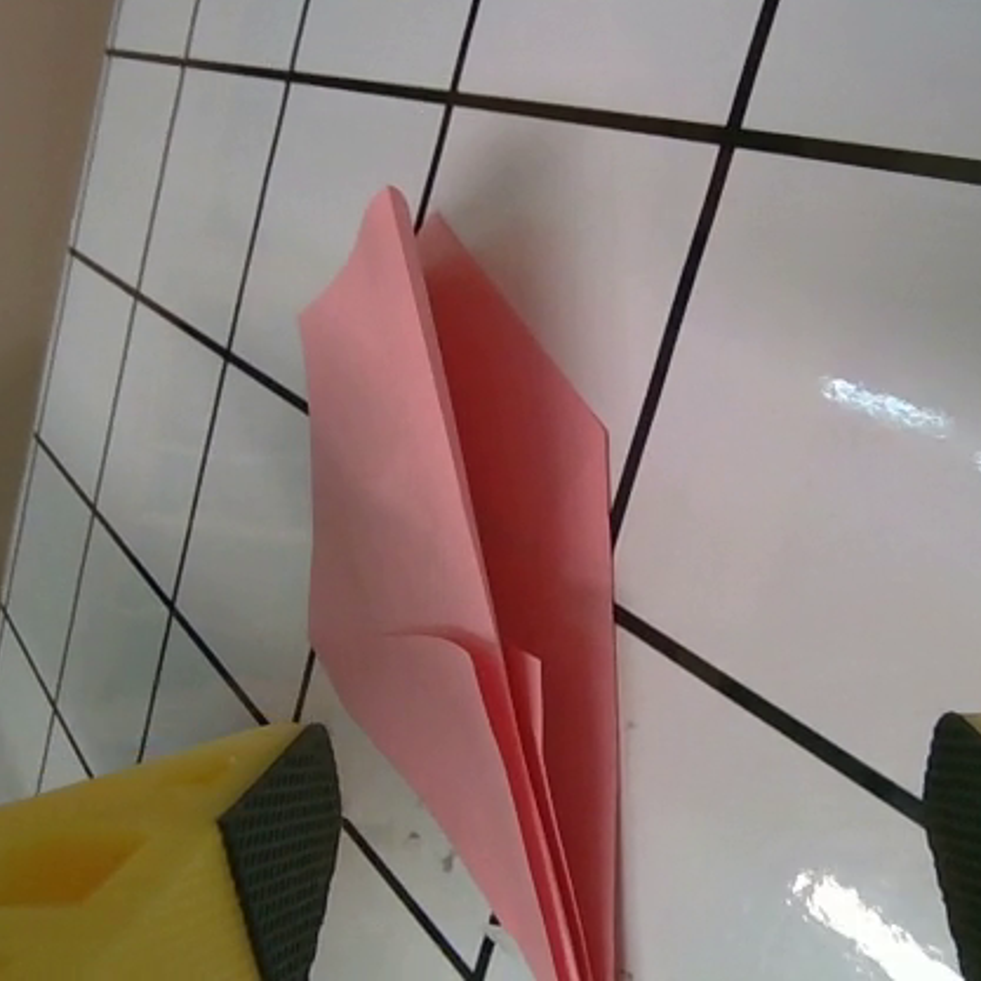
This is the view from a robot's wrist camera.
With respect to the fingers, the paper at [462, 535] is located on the left.
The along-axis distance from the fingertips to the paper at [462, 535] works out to 4 inches.
